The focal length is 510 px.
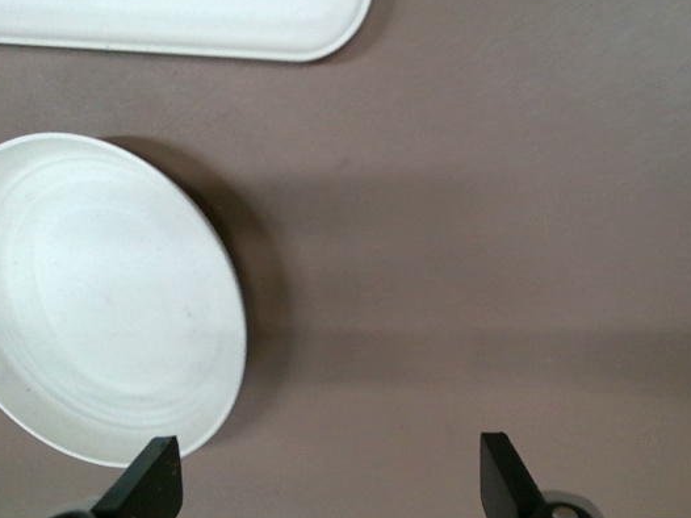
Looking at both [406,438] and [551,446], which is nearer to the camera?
[551,446]

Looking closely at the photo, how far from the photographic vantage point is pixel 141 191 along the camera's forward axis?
0.901 feet

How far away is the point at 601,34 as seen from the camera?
8.05 inches

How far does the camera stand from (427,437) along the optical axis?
0.278 metres

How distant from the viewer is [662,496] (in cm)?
25.0

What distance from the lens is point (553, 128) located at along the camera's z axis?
0.718ft

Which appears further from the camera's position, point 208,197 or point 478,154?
point 208,197

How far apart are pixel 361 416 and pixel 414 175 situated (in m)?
0.137

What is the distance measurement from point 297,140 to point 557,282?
0.143 meters

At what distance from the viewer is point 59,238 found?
303mm

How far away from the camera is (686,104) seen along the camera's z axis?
20.3 cm

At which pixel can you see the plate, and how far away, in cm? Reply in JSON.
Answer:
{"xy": [92, 296], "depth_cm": 31.0}

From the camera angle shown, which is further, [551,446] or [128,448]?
[128,448]

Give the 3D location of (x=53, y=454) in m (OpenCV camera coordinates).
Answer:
(-0.206, 0.138, 0.363)

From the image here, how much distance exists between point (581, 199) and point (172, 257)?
21.3cm

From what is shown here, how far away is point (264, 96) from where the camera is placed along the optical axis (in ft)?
0.816

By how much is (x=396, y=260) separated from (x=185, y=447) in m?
0.164

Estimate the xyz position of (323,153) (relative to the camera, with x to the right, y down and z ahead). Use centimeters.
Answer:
(-1.0, -5.2, 24.9)
